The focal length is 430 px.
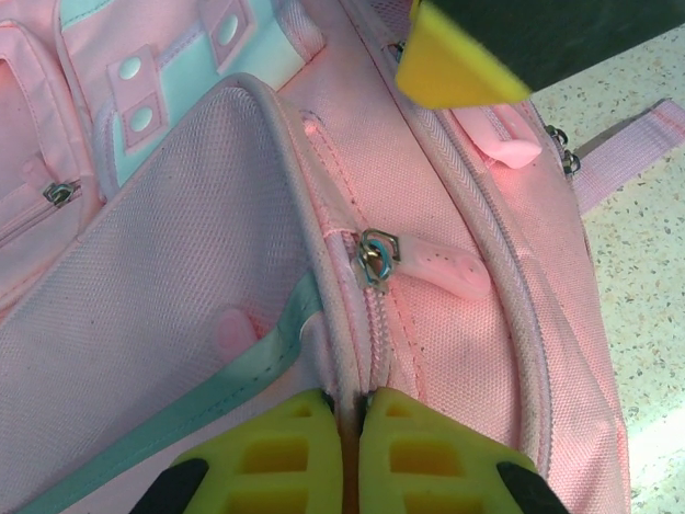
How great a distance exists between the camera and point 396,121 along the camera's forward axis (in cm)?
13.9

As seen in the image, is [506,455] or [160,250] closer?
[506,455]

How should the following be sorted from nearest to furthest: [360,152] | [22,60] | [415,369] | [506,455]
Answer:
1. [506,455]
2. [415,369]
3. [360,152]
4. [22,60]

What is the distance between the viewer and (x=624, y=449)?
121 millimetres

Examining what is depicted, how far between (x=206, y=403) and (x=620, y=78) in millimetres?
295

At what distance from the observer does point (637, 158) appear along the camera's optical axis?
248 millimetres

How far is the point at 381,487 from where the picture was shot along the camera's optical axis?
0.056 meters

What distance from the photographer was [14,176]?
0.729 ft

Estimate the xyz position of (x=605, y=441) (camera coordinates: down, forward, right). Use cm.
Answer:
(5.1, 11.5, 7.2)

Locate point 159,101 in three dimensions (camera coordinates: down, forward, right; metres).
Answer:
(-0.071, 0.195, -0.084)

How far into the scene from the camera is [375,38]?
0.158 metres

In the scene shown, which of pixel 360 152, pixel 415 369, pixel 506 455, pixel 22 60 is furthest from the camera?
pixel 22 60

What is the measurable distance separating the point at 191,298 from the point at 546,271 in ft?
0.349

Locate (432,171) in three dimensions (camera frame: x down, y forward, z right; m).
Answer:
(-0.026, 0.131, 0.028)

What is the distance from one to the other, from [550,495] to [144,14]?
0.847 ft

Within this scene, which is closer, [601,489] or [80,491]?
[601,489]

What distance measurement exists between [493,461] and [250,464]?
0.037 meters

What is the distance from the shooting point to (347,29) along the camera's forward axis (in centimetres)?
16.3

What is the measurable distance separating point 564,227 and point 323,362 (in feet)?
0.376

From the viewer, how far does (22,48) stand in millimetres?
231

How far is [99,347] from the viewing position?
5.41 inches

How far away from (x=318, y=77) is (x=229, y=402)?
0.114 m

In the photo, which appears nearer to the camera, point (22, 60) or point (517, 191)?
point (517, 191)
